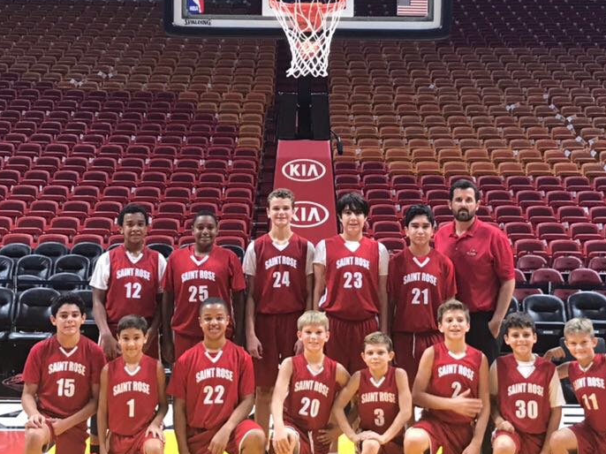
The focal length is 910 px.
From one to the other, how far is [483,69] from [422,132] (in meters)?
3.90

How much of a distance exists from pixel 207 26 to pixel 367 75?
840cm

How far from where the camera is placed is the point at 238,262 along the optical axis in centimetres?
540

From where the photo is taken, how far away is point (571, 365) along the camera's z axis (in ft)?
16.7

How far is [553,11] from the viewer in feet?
66.8

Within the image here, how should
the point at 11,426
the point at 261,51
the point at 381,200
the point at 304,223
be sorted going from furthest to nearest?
1. the point at 261,51
2. the point at 381,200
3. the point at 304,223
4. the point at 11,426

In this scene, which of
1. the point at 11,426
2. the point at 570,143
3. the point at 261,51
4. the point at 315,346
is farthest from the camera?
the point at 261,51

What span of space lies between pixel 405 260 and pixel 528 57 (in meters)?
13.0

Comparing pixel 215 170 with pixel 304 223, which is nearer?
pixel 304 223

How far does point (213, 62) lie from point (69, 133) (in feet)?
13.7

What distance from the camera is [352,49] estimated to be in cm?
1771

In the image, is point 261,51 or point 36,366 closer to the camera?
point 36,366

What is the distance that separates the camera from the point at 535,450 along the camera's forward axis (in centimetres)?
487

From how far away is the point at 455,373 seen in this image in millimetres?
4933

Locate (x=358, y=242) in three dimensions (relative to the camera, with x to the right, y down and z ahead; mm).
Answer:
(323, 90, 5329)

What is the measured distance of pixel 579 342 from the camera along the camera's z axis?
16.1 feet

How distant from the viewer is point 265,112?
47.2 feet

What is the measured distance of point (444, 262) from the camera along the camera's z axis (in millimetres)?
5265

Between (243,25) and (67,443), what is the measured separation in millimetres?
4446

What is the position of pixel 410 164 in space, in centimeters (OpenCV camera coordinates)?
(145, -84, 1226)

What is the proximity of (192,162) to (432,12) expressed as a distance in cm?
508

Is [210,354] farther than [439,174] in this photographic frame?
No

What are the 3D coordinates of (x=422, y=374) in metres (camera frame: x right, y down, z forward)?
(0.65, 0.80, 4.96)
